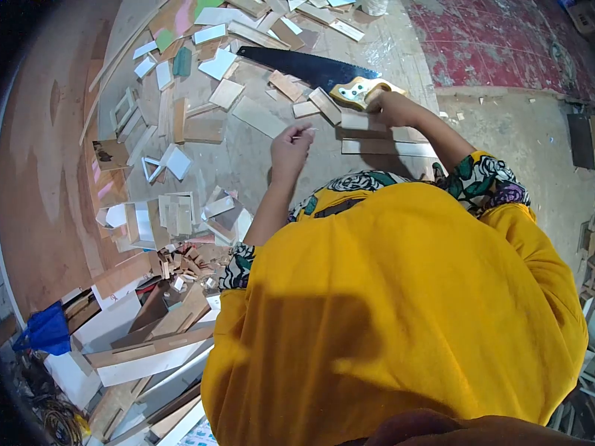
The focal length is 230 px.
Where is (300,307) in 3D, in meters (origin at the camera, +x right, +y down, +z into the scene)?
(0.001, 0.074, 0.192)

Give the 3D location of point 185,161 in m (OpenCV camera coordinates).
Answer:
(-0.304, -0.163, 0.544)

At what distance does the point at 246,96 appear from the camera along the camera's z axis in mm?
495

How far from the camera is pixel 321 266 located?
210mm

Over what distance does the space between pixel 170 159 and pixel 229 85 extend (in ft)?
0.825

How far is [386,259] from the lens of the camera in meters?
0.181

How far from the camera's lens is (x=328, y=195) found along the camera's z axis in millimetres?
334

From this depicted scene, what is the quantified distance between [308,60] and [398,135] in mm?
282

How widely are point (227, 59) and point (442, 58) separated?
1089 millimetres

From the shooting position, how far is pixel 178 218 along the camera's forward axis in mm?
558

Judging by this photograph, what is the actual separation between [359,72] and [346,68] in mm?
33

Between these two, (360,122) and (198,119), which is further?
(198,119)

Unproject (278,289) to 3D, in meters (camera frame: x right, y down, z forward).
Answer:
(-0.019, 0.065, 0.216)

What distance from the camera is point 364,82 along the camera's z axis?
0.427 metres

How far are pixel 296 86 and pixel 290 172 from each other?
235 mm

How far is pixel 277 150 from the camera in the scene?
397mm

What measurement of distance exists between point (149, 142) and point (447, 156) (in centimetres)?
75.5

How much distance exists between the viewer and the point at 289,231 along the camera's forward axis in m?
0.271

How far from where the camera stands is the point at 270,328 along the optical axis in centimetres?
19.5
